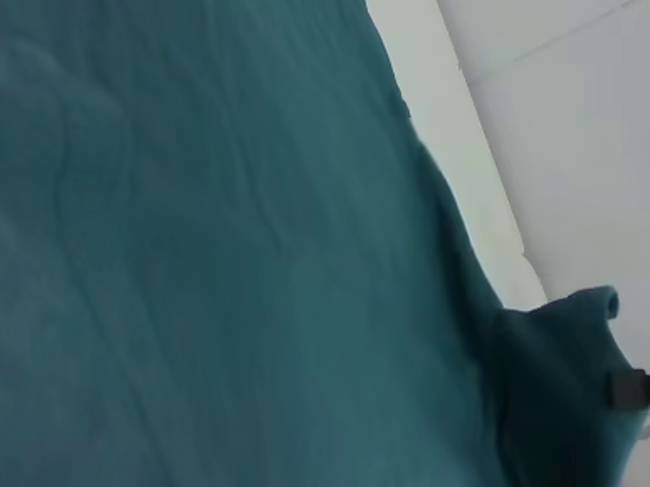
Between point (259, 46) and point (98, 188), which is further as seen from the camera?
point (259, 46)

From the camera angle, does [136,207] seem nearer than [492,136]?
Yes

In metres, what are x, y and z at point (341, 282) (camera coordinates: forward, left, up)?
(0.472, -0.008, -0.018)

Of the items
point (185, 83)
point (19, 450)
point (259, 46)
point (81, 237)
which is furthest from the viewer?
point (259, 46)

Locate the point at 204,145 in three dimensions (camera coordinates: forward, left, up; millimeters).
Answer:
(404, 47, 39)

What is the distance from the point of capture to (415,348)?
0.521m

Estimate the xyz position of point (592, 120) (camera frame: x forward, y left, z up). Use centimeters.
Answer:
(93.7, -24.9, 11.5)

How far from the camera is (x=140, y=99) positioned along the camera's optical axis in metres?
0.373

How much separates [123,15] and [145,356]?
0.483 ft

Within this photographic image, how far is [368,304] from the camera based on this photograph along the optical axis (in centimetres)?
49.2

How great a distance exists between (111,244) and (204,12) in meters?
0.180

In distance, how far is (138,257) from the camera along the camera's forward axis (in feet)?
1.072

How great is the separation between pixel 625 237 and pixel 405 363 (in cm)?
46.0

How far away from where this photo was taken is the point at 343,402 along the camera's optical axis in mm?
419

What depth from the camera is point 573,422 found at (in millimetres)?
553

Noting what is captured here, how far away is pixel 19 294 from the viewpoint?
10.60 inches

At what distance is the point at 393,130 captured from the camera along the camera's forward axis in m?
0.658

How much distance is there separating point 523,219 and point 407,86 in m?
0.236

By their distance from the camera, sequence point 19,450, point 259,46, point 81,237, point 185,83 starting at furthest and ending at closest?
point 259,46, point 185,83, point 81,237, point 19,450

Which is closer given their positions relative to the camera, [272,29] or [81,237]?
[81,237]

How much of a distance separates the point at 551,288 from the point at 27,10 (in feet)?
2.198

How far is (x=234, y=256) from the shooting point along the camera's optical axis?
1.267ft

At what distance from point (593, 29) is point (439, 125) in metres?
0.239
